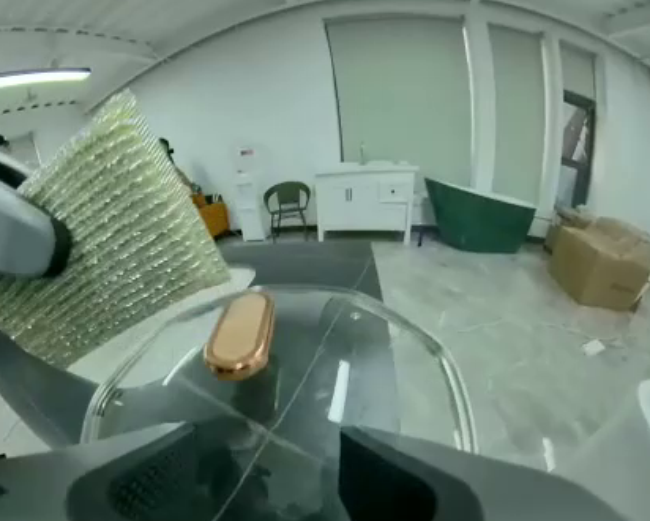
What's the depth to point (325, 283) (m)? 0.348 m.
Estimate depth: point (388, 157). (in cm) The camera is 290.6 cm from point (388, 157).
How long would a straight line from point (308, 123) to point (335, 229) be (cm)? Approximately 135.6 cm.
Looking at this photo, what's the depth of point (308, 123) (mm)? Somewhere near 2835 mm.
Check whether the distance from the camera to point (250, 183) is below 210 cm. No
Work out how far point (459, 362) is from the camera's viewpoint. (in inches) That's 44.8 in.
